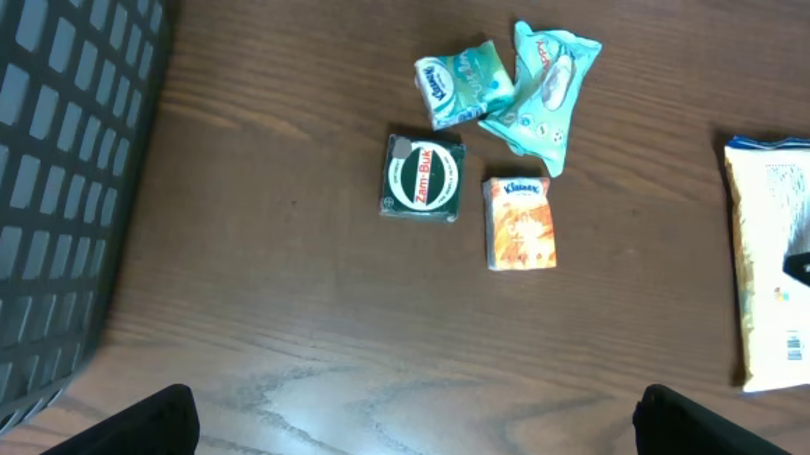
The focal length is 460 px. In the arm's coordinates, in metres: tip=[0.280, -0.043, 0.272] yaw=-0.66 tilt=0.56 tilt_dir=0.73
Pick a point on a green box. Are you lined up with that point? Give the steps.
Green box: at (426, 161)
Spot straight below the gripper: (372, 324)
Gap right in the image ≈ 0.040 m
Gap up in the image ≈ 0.131 m
Image right, in the arm's axes = (cos(yaw), sin(yaw)) = (cos(-0.66), sin(-0.66)) = (0.790, -0.613)
Image up, in the arm's axes = (-sin(yaw), cos(yaw)) = (0.613, 0.790)
Move = gap right · image right + gap up · image up = 0.040 · (0.790, -0.613) + 0.131 · (0.613, 0.790) = (0.112, 0.079) m
Target = tip + move = (0.280, -0.043) + (0.112, 0.079) = (0.392, 0.036) m
Distance to move = √(0.112² + 0.079²) = 0.137 m
Lined up (within 0.02 m)? 0.137 ≥ 0.02, so no
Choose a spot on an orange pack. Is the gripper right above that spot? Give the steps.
Orange pack: at (518, 215)
Spot straight below the gripper: (372, 324)
Gap right in the image ≈ 0.112 m
Gap up in the image ≈ 0.088 m
Image right, in the arm's axes = (cos(yaw), sin(yaw)) = (cos(-0.66), sin(-0.66)) = (0.790, -0.613)
Image up, in the arm's axes = (-sin(yaw), cos(yaw)) = (0.613, 0.790)
Move = gap right · image right + gap up · image up = 0.112 · (0.790, -0.613) + 0.088 · (0.613, 0.790) = (0.142, 0.001) m
Target = tip + move = (0.280, -0.043) + (0.142, 0.001) = (0.422, -0.042) m
Distance to move = √(0.142² + 0.001²) = 0.142 m
Lined up (within 0.02 m)? 0.142 ≥ 0.02, so no
